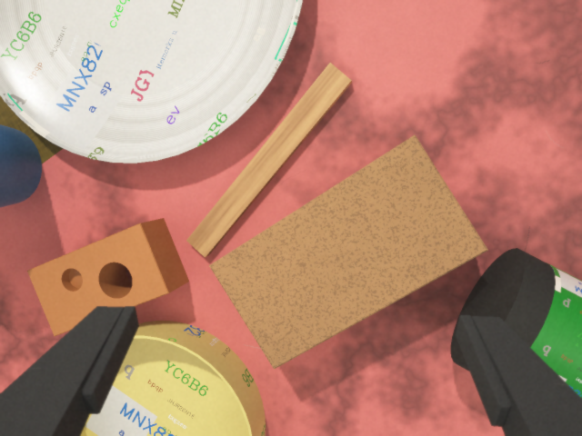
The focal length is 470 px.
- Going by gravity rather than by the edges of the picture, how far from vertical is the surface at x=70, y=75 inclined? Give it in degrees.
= 73
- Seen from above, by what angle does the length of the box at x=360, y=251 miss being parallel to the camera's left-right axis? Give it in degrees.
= 33
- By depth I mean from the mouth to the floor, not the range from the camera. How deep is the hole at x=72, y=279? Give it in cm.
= 0.7
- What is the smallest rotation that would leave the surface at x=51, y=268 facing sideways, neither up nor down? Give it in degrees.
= 90
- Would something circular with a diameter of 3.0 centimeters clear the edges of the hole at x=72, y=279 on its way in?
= No
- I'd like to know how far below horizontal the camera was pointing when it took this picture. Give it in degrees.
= 78
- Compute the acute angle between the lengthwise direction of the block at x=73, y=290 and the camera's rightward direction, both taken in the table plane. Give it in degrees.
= 22
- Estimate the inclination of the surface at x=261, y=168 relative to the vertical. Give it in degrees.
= 90
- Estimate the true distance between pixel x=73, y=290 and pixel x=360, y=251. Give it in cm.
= 18.0
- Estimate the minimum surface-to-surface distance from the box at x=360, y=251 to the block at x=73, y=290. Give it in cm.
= 3.6
